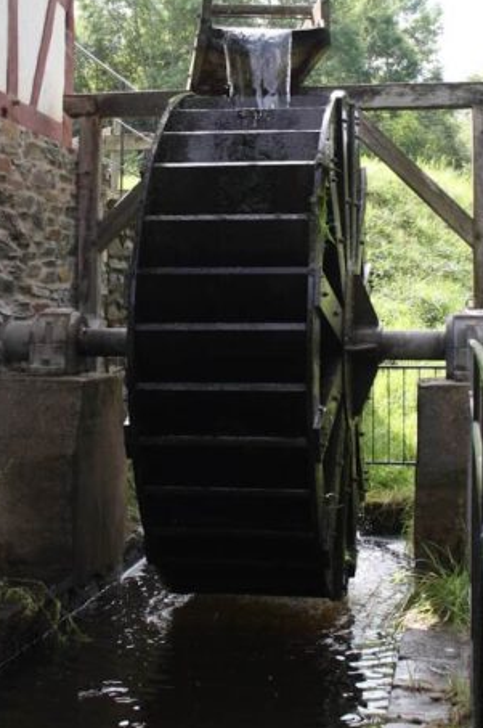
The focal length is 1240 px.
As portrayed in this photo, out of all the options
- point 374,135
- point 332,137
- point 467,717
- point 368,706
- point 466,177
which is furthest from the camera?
point 466,177

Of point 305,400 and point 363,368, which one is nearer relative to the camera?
point 305,400

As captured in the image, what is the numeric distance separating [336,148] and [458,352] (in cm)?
119

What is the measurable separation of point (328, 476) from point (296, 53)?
2.40 metres

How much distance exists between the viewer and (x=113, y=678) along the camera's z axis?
5280 millimetres

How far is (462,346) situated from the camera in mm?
5998

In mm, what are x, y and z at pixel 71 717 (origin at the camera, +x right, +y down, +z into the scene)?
(-649, 1337, 4788)

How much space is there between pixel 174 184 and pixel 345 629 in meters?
2.33

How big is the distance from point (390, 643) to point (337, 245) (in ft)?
6.23

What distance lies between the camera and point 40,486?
594 centimetres

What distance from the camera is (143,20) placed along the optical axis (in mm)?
34859

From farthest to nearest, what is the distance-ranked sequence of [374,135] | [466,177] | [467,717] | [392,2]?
[392,2] → [466,177] → [374,135] → [467,717]

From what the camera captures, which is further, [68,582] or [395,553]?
[395,553]

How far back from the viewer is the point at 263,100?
644 cm

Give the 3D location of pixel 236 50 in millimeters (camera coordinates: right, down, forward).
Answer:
(-25, -1707, 6644)

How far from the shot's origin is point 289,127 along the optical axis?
576 centimetres

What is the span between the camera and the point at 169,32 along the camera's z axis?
3451 cm

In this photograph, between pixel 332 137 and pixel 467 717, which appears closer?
pixel 467 717

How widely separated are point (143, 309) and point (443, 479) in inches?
66.7

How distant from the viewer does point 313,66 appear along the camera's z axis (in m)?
7.15

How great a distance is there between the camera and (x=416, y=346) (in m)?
6.32

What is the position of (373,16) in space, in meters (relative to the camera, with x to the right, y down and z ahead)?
(4.57, -12.03, 42.35)

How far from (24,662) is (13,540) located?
663 mm
